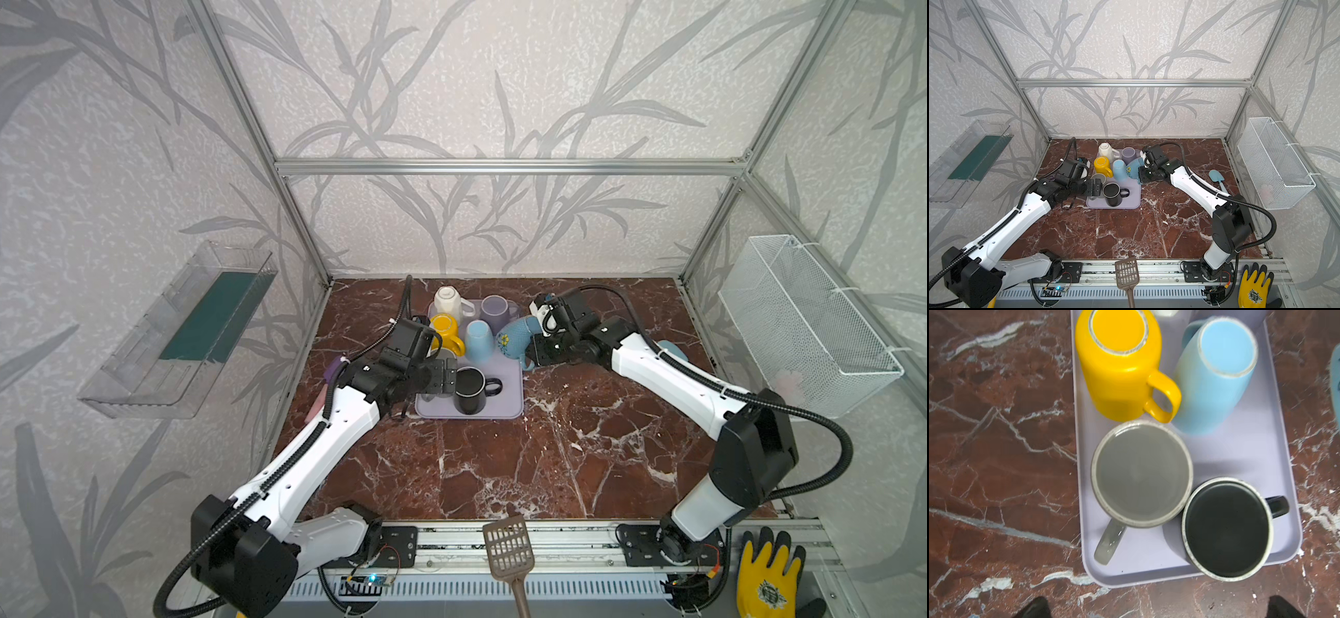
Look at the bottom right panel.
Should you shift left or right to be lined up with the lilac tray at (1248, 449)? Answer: Right.
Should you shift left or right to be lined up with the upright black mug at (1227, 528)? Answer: Right.
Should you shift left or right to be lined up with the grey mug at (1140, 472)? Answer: Left.
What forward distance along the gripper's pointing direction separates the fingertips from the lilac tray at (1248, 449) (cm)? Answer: Approx. 22.6 cm.
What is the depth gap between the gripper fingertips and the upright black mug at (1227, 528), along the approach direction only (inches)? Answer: Approx. 3.4 in.
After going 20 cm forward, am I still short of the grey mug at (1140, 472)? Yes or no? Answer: No.
